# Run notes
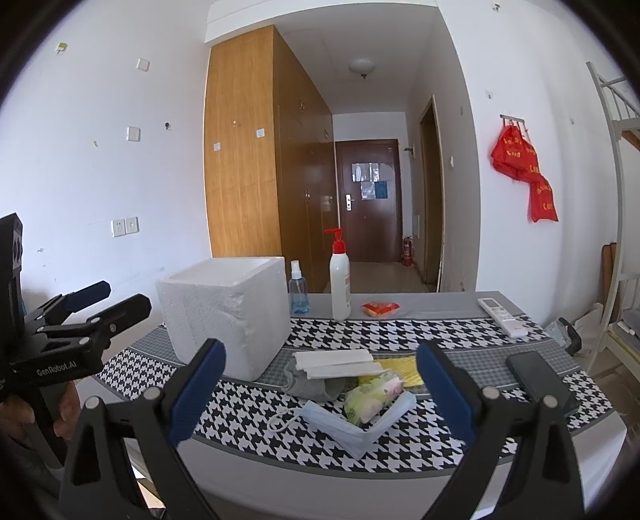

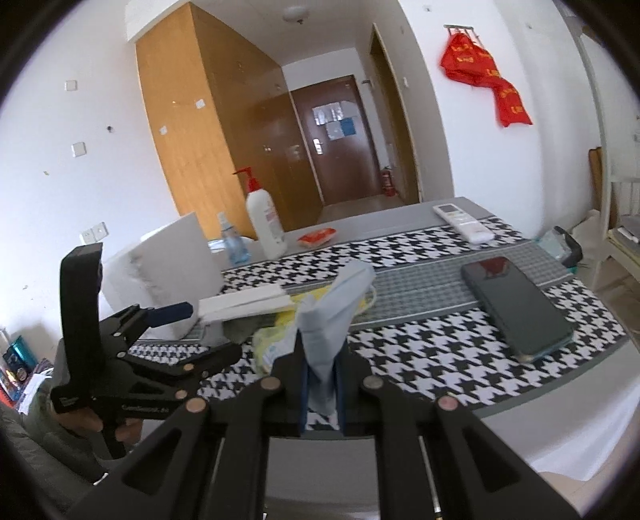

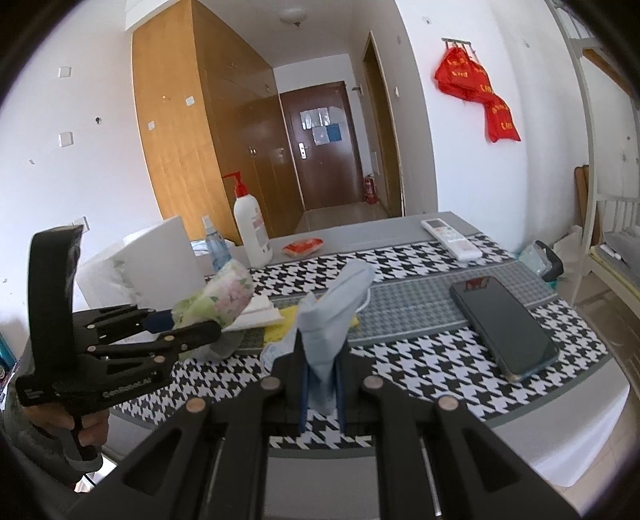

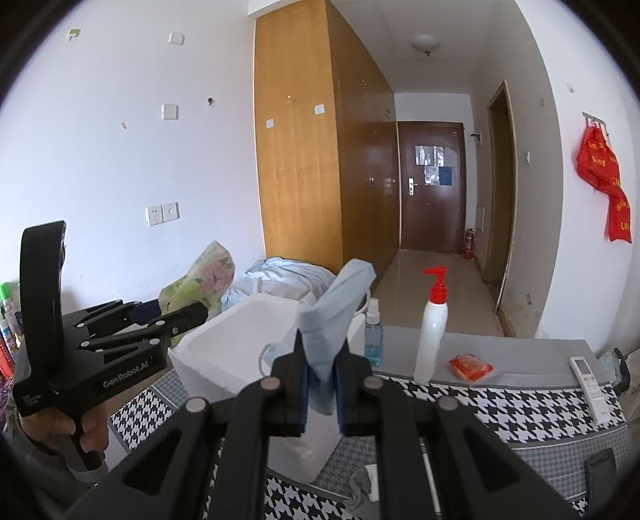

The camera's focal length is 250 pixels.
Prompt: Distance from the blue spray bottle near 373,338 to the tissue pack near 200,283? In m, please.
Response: 0.302

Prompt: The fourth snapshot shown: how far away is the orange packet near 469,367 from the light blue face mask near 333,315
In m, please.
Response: 0.374

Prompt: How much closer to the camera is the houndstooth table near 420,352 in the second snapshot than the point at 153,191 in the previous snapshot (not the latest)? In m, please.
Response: 1.159

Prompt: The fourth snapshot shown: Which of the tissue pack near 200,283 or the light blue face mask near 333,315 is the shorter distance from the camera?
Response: light blue face mask

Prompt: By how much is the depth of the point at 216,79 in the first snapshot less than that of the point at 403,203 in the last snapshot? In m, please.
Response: 2.081

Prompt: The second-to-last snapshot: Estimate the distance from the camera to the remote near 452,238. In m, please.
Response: 0.374

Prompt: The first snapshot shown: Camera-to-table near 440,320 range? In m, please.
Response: 0.466

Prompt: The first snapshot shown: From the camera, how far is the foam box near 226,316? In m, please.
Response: 0.300

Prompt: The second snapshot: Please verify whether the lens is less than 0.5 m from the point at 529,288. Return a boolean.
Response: true

